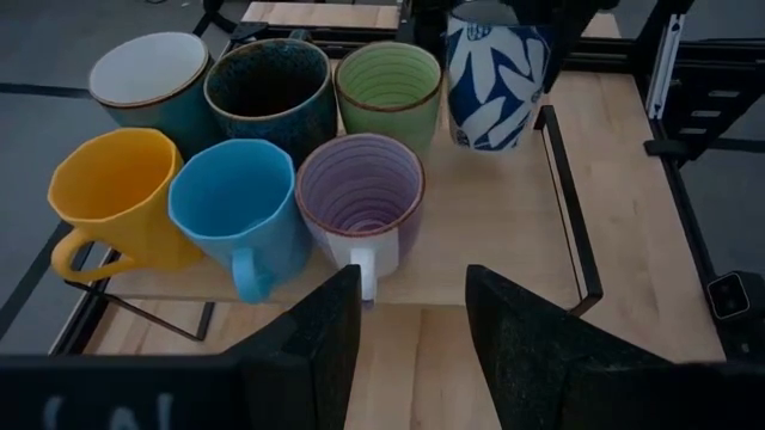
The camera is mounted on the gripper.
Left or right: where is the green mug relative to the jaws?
left

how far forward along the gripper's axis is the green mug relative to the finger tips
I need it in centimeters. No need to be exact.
approximately 27 cm

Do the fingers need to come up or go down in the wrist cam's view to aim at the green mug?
up

